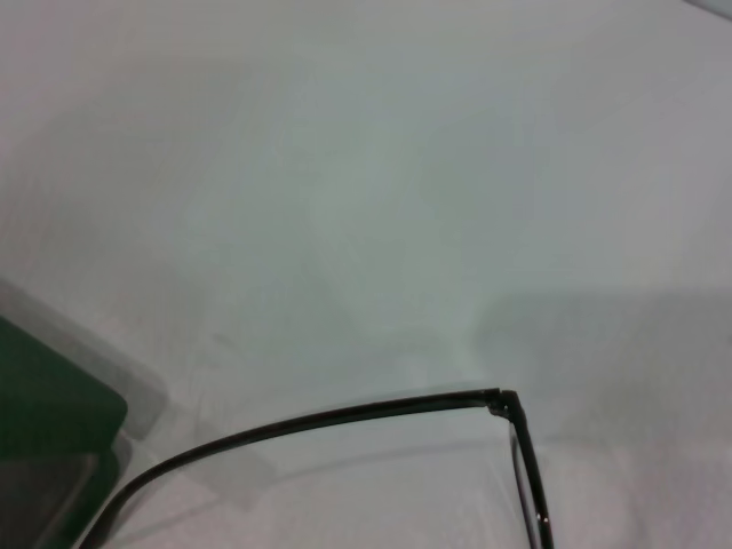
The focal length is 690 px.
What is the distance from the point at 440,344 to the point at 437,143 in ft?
0.294

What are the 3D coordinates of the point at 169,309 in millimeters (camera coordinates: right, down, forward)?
(-81, 13, 277)

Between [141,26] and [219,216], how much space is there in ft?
0.399

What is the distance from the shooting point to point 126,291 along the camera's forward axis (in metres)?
0.281

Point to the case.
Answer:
(46, 402)

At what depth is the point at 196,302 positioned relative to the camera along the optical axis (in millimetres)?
278

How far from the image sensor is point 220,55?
334 millimetres

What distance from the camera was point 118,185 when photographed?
11.99 inches

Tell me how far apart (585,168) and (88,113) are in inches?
8.90

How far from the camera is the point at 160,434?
0.256 m

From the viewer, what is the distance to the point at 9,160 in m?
0.313

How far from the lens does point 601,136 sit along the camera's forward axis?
300 millimetres

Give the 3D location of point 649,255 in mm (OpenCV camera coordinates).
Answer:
(110, -8, 279)

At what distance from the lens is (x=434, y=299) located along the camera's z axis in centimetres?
27.4

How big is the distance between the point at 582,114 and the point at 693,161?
50 millimetres
